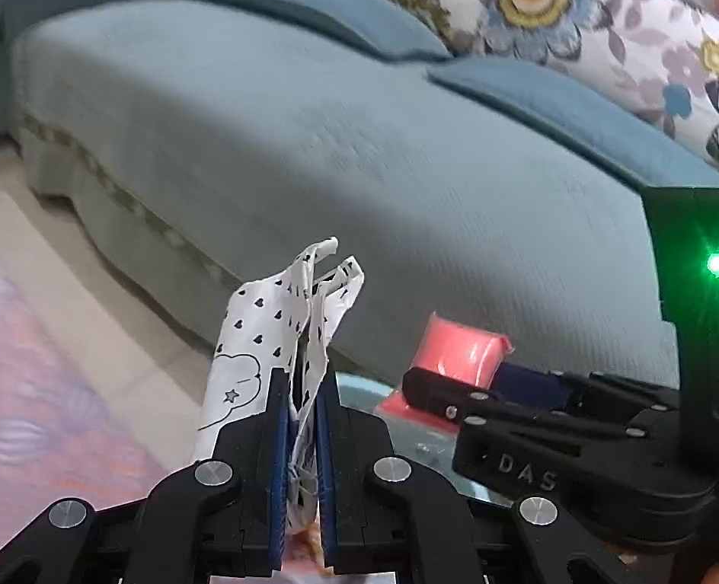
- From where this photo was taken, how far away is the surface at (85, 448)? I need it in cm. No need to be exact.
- 18cm.
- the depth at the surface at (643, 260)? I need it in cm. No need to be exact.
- 47cm.
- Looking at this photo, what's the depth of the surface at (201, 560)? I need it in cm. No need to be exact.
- 6cm.
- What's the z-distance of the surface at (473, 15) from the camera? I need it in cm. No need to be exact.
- 83cm.
